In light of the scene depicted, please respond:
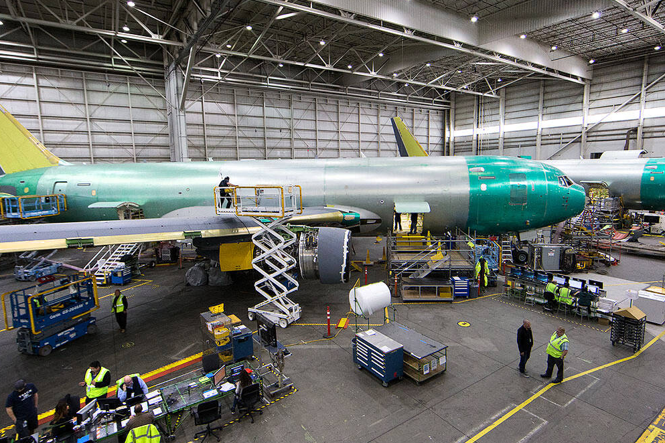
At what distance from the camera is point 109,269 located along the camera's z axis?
2070cm

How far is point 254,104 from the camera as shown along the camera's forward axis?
4012 cm

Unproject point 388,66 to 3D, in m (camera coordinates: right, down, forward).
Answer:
(6.19, -17.03, 37.56)

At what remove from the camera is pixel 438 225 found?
18.9 metres

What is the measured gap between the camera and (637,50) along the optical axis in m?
35.3

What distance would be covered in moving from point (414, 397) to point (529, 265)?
1393 cm

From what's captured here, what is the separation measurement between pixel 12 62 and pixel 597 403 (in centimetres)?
4388

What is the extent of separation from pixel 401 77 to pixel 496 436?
41.3m

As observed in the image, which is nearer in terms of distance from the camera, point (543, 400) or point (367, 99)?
point (543, 400)

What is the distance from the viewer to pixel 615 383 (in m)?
9.49

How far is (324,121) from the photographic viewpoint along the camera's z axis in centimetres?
4473

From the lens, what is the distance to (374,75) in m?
36.7

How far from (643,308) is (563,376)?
6456 millimetres

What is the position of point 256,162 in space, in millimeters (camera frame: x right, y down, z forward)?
(-4208, -3399, 20067)

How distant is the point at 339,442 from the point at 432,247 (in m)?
10.5

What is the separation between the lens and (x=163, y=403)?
8.40 meters

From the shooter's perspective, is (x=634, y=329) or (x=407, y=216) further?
(x=407, y=216)

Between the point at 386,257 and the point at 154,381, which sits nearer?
the point at 154,381

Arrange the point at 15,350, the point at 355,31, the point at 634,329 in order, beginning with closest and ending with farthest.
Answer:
the point at 634,329 → the point at 15,350 → the point at 355,31

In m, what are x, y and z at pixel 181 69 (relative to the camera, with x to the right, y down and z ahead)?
(-12.85, -13.11, 30.40)

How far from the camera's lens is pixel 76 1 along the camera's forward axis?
2713 centimetres

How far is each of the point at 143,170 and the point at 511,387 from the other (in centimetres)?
1954

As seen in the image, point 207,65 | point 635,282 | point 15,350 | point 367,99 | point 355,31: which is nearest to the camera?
point 15,350
